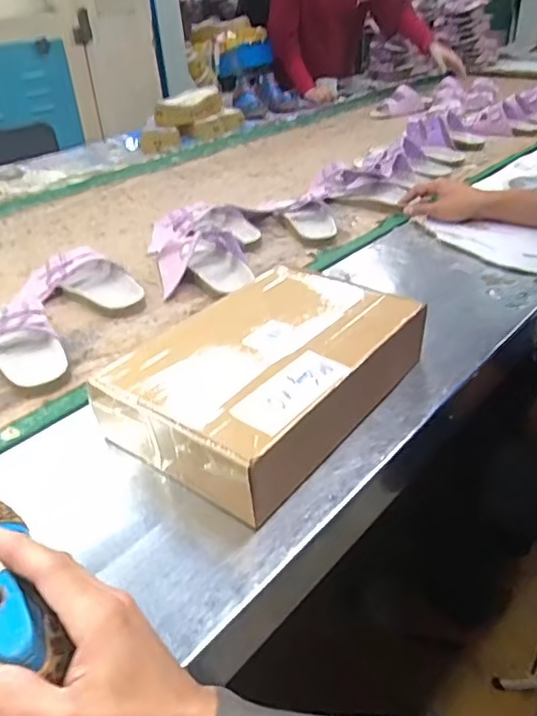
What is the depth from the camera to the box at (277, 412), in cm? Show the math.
Edges: (91, 402), (426, 308)
Real span across the view ≈ 36.1 cm
Apparent span = sqrt((426 - 91)^2 + (402 - 308)^2) = 348 px
Focal length ≈ 550 px
Distance from the camera = focal length * real span / apparent span = 550 * 36.1 / 348 = 57.1 cm
